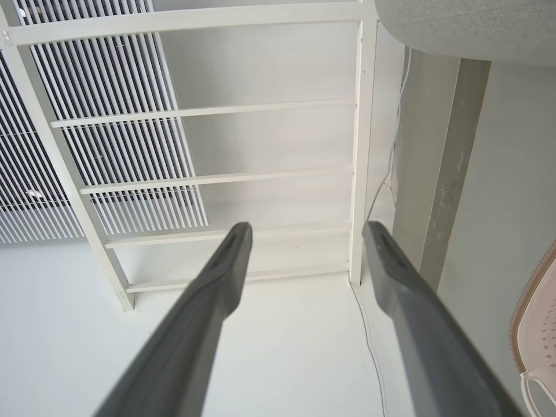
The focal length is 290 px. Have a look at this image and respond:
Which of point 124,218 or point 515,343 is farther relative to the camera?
point 124,218

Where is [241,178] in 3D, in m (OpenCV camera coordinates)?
(-0.102, -0.086, 0.832)

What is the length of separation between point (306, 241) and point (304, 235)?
2.6 cm

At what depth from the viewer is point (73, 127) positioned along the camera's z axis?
0.79m

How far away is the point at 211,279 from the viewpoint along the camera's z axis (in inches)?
3.30

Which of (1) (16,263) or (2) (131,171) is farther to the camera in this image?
(1) (16,263)

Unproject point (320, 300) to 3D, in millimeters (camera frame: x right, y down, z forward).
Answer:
(159, 337, 1031)

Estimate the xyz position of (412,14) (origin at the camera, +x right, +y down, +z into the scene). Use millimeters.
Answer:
(135, -196, 270)

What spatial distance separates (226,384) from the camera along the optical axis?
0.97 meters

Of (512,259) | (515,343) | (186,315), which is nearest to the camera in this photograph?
(186,315)

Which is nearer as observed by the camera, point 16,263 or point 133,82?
point 133,82

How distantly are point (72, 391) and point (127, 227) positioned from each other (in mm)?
607

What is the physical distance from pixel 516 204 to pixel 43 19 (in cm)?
114.9

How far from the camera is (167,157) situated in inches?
32.93

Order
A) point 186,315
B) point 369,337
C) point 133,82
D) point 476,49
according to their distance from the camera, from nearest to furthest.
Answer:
1. point 186,315
2. point 476,49
3. point 133,82
4. point 369,337

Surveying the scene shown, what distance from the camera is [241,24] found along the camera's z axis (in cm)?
65.6

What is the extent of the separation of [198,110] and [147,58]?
0.18 meters

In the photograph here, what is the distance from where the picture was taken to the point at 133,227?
97.8cm

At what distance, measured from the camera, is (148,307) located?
106.7 centimetres

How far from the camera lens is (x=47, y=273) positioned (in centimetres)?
114.4

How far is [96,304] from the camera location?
42.87 inches

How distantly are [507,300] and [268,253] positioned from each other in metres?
0.74

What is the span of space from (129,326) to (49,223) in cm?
50.3
